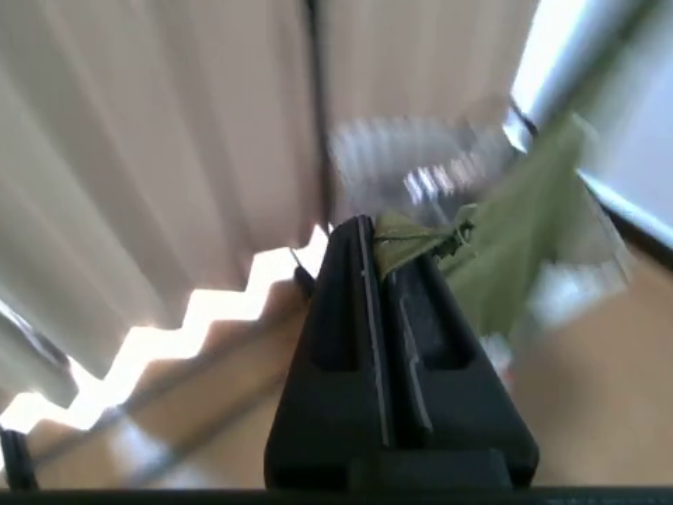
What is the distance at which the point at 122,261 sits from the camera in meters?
0.887

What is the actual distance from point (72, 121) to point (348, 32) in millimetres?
506

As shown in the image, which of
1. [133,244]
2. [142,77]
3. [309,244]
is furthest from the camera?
[309,244]

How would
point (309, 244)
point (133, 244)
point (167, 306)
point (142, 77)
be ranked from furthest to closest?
point (309, 244) > point (167, 306) > point (133, 244) > point (142, 77)

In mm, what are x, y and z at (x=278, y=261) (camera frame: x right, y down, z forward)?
(-155, 23, 1228)

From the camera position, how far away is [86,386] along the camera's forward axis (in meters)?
1.035

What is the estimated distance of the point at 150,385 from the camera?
107.1cm

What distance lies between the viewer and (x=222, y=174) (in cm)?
91.0

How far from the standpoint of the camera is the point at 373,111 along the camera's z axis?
1.042m

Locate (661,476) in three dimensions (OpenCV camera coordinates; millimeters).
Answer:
(652, 450, 913)

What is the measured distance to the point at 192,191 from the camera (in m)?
0.883

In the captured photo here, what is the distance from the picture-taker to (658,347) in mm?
1090

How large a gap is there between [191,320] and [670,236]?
1.315 metres

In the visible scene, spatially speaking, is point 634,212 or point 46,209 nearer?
point 46,209

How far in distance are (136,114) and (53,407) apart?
700mm

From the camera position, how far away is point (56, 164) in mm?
696

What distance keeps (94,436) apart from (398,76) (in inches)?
40.88

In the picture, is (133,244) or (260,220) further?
(260,220)

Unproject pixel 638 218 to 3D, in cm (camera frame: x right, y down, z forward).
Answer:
(88.3, -10.1, 133.1)

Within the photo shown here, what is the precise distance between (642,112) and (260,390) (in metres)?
1.198

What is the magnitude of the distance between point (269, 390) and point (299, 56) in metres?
0.714

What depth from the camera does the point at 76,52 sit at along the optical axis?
0.632m

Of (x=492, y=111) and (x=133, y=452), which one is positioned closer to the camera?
(x=133, y=452)
